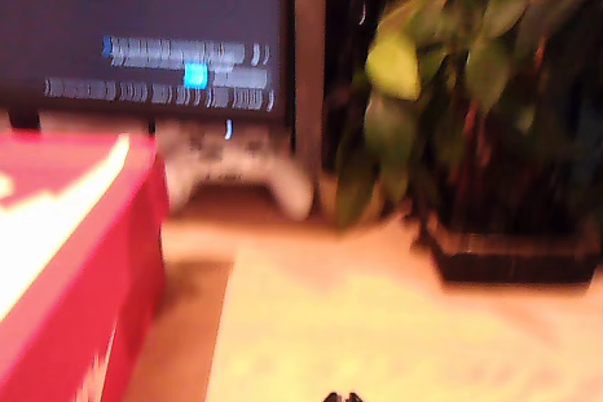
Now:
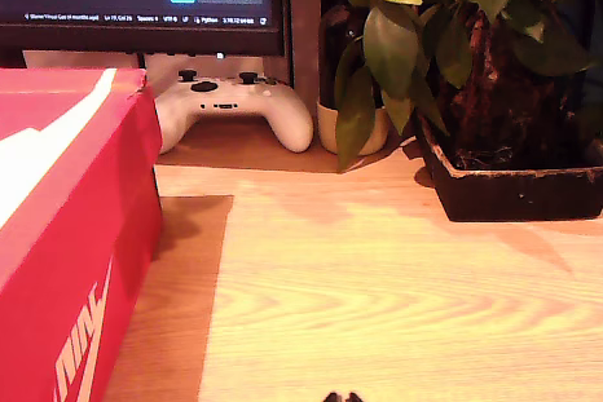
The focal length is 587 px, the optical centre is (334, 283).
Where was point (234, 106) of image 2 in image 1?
[238, 177]
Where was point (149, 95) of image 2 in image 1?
[160, 166]
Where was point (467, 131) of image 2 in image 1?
[461, 205]
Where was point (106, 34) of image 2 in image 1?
[120, 104]
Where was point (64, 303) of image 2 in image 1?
[71, 365]
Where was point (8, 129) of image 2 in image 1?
[25, 193]
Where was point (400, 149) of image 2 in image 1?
[397, 220]
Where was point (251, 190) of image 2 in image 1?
[252, 254]
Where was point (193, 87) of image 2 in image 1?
[200, 154]
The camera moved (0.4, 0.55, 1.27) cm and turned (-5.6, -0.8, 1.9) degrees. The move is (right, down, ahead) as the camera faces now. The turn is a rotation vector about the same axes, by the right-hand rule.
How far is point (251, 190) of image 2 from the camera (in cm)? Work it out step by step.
Same point in image 1: (252, 254)
Lens distortion: small
Corrected for the turn = (252, 254) rotated by (5.6, 0.8, -1.9) degrees = (258, 199)
Disparity in y = 199 - 190 = 9 px, too small to triangulate
Depth ~ 49.1 cm
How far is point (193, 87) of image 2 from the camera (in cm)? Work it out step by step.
Same point in image 1: (200, 154)
Lens distortion: small
Corrected for the turn = (200, 154) rotated by (5.6, 0.8, -1.9) degrees = (200, 97)
Disparity in y = 97 - 87 = 10 px
Pixels from centre = 97 - 283 = -186 px
Depth = (focal length * move down - pixels from centre * move ahead) / disparity = (587 * 0.55 - (-186) * 1.27) / 10 = (322.85 - (-236.22)) / 10 = 559.07 / 10 = 55.9 cm
